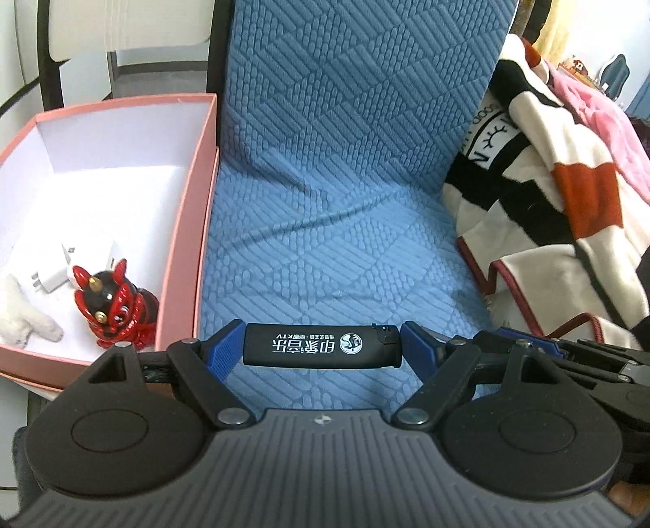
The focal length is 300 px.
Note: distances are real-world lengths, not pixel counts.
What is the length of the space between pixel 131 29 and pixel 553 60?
1798 millimetres

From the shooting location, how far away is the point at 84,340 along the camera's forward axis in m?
0.23

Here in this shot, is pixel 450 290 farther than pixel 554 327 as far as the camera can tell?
Yes

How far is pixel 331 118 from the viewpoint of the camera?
1.284 feet

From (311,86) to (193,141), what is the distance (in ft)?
0.58

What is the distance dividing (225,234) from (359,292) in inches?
6.56

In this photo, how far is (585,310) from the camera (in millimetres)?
228

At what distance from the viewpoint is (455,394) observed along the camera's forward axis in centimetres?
6.9

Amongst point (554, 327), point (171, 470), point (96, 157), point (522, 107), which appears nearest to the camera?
point (171, 470)

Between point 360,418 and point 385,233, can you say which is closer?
point 360,418

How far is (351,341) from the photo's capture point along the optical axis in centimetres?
13.8

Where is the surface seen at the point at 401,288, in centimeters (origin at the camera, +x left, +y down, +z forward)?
(-9.0, 3.6, 35.8)

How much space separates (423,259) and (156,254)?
0.33 m

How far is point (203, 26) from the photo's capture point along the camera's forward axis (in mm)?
277

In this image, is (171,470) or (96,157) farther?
(96,157)

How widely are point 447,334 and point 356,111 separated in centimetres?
30.8

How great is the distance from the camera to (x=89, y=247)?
0.27m

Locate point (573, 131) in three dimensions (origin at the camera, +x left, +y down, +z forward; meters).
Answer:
(-0.331, -0.168, 0.284)

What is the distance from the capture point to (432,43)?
0.31 metres

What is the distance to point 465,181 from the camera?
43.4cm

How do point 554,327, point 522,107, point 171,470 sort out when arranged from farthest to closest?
point 522,107 > point 554,327 > point 171,470

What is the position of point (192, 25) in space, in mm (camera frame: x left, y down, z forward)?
(164, -288, 274)

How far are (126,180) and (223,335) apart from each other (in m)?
0.38
